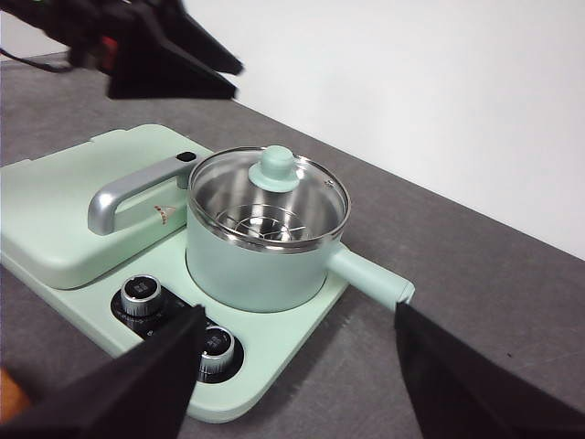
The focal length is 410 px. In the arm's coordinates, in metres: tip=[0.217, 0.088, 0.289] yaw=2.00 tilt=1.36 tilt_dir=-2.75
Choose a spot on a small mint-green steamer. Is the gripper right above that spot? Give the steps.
Small mint-green steamer: pixel (252, 265)
Where the gripper would land: below the image
Offset right in the image ≈ -0.018 m
Offset up in the image ≈ 0.187 m
Image right, in the arm's axes = (cos(yaw), sin(yaw)) = (cos(2.00), sin(2.00)) = (-0.416, 0.909)
Image up, in the arm's axes = (-sin(yaw), cos(yaw)) = (-0.909, -0.416)
Move = offset right * image right + offset up * image up = -0.018 * (-0.416, 0.909) + 0.187 * (-0.909, -0.416) = (-0.162, -0.094) m
Target = tip + move = (0.217, 0.088) + (-0.162, -0.094) = (0.055, -0.006) m
Distance to move = sqrt((-0.162)^2 + (-0.094)^2) = 0.187 m
Lined up (within 0.02 m)? 0.187 >= 0.02, so no
